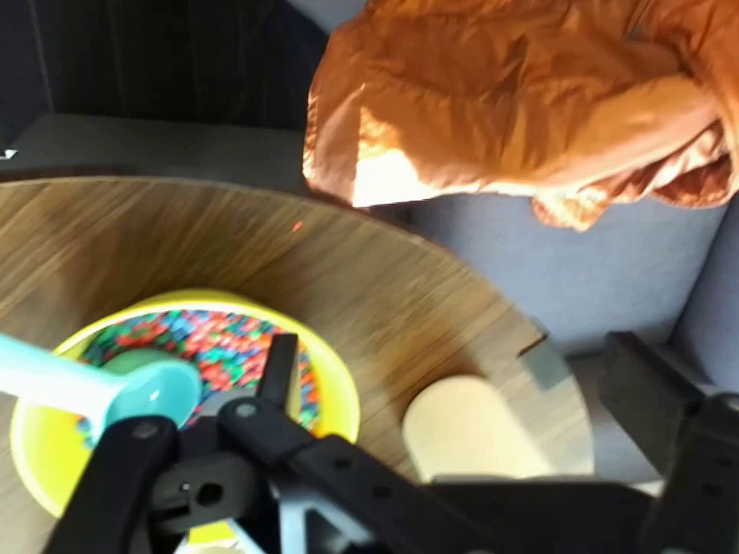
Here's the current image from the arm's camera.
Estimate the true distance between the white mug @ (468, 430) and the teal scoop @ (21, 373). Use cm. Roughly is fine. Number only.
27
Estimate the true distance between the yellow bowl @ (344, 385) and point (570, 287). Use cm. Roughly is fine. Number only.
68
Estimate the true distance between point (636, 227) and point (1, 258). Use cm. Roughly is fine. Number only.
84
Estimate the true distance between point (435, 458) and point (21, 120). Use cm. Roughly is fine. Number only.
120
Estimate the true distance between point (159, 111) and point (566, 254). Use cm. Roughly is fine. Number only.
90
Tell me by how much point (566, 254) is farther from the camera than point (1, 258). Use cm. Roughly is fine. Number only.
58
How far does point (636, 227) lie from the point of view of this shot in cm? Roughly is fine. Number only.
88
Give me the range from the camera to the teal scoop @ (21, 373). Use cm. Roughly is fine. Number only.
24
